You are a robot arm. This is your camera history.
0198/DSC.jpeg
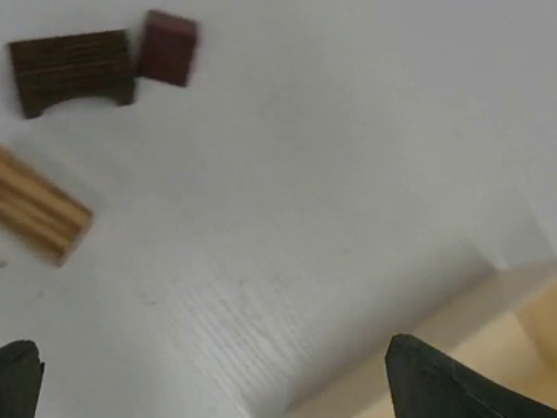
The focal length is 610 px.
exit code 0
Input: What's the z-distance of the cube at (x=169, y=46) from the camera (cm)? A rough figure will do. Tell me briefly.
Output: The cube at (x=169, y=46) sits about 33 cm away.
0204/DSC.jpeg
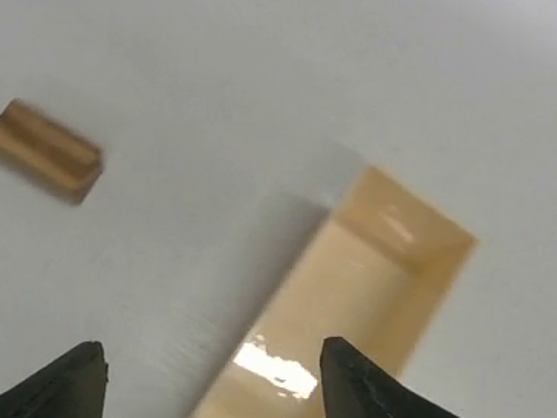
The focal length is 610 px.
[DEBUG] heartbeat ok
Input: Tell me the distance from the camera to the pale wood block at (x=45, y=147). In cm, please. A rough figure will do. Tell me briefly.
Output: It's roughly 34 cm from the lens.
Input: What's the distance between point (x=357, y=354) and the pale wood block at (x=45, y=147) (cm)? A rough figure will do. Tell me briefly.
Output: They're about 27 cm apart.
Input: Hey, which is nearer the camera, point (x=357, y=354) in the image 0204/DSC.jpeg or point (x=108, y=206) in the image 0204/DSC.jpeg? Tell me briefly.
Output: Closer: point (x=357, y=354) in the image 0204/DSC.jpeg
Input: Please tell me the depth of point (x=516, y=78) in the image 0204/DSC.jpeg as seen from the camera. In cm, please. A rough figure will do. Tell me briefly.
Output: I'd estimate 46 cm.
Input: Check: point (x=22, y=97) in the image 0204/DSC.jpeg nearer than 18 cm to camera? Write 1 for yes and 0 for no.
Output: 0
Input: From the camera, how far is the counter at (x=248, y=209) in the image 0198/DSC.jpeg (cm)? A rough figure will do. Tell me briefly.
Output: 34 cm or so.
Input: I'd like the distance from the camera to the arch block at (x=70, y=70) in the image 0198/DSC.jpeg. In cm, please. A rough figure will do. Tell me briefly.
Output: 30 cm, roughly.
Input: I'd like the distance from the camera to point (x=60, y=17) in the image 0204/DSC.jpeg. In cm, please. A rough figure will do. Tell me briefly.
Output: Approximately 40 cm.
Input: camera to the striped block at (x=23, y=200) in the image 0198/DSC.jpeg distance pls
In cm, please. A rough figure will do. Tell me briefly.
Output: 28 cm, roughly.
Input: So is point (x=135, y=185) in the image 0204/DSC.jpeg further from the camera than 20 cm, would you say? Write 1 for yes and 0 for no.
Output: 1
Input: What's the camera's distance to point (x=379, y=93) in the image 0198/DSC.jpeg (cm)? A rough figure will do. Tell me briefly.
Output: Approximately 38 cm.
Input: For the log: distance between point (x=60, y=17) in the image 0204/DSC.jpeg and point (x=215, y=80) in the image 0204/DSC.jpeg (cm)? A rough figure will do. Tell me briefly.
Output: About 11 cm, straight-line.
